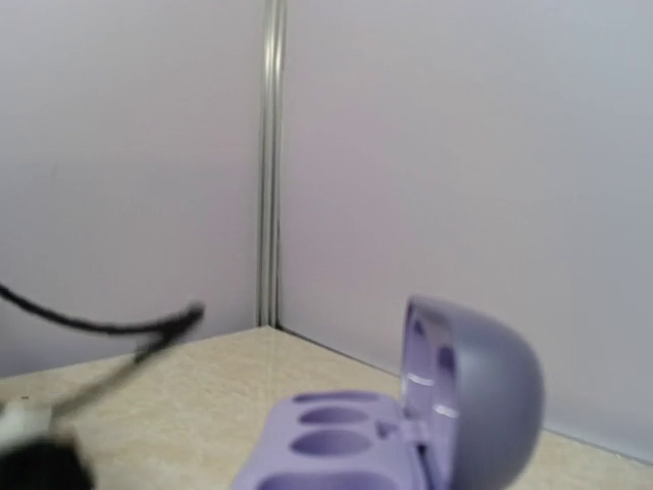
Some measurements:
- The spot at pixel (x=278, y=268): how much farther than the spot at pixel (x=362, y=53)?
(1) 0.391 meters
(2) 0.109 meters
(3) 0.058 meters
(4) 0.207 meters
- 4
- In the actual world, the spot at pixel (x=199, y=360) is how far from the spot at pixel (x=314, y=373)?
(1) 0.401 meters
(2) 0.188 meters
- 2
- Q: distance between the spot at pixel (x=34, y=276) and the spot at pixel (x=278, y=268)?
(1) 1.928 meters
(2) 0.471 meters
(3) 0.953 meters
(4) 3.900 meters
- 2
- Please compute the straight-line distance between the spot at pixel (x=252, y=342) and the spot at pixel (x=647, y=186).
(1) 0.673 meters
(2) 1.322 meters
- 1
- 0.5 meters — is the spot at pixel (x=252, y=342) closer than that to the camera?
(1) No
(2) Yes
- 1
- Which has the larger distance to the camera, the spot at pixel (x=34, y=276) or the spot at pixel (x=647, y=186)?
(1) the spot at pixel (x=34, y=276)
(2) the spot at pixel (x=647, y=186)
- 1
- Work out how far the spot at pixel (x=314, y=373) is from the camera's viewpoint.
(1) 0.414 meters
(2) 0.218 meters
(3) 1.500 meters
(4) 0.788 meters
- 4
